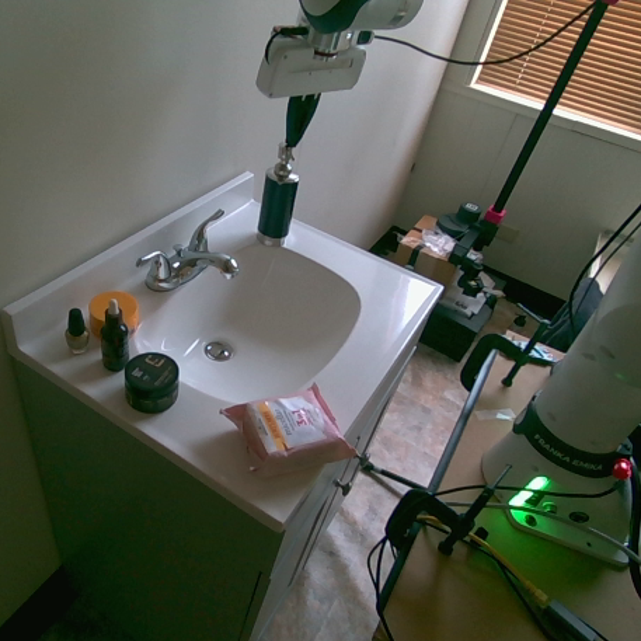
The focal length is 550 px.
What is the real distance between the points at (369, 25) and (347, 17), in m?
0.06
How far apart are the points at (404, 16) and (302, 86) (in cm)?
18.6
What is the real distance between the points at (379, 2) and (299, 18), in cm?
16.4
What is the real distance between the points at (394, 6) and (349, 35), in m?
0.12
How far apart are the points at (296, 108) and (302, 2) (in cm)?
22.1
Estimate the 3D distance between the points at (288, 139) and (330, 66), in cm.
13.6
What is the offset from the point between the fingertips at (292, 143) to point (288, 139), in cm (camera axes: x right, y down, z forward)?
-0.8, -0.5, -0.7
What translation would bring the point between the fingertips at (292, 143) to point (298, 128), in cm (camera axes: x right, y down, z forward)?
0.7, -1.5, -3.4
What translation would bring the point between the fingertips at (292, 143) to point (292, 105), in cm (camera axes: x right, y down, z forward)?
-0.4, -4.3, -5.6
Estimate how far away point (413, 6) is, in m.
0.73
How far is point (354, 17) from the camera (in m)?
0.69
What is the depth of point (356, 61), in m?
0.91
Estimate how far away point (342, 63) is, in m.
0.90
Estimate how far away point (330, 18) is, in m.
0.68
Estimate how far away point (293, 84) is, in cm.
85.8
